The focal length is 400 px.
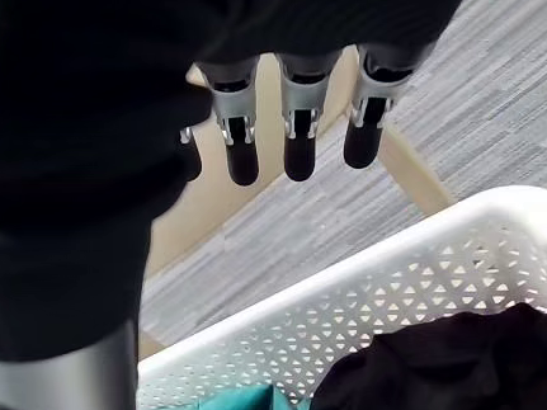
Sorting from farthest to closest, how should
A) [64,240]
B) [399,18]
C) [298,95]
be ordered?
[298,95], [399,18], [64,240]

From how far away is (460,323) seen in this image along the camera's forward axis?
27.0 centimetres

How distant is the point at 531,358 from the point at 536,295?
4.5 cm

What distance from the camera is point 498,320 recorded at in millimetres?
257

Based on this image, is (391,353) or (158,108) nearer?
(158,108)

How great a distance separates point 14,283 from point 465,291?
281 millimetres

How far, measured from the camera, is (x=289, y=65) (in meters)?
0.14

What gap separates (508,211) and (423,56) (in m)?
0.15

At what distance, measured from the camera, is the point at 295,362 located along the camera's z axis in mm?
330

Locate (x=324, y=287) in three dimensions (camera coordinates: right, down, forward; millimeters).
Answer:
(37, 61, 292)

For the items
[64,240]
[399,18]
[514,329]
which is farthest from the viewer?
[514,329]

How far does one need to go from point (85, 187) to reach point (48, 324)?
2.6cm

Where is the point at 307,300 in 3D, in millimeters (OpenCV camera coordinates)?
(26, 72, 298)

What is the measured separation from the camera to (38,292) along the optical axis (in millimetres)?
61

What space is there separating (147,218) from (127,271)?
11 mm

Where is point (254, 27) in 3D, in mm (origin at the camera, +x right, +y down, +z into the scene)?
(-4, -33, 79)

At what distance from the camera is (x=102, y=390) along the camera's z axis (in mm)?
77

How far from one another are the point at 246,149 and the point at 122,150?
0.433 feet

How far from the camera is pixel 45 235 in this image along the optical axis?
0.188ft

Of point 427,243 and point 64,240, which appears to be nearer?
point 64,240

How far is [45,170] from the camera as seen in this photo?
0.05 metres

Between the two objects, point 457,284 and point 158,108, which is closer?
point 158,108

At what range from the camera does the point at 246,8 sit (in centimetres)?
6.7
